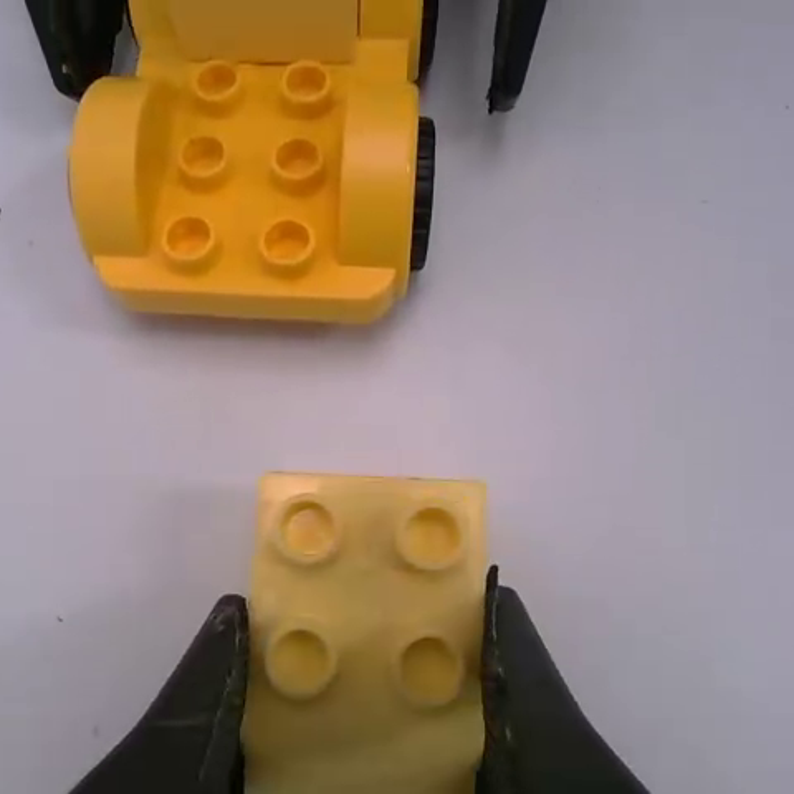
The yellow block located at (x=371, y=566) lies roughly 2.0 cm from the fingertips.
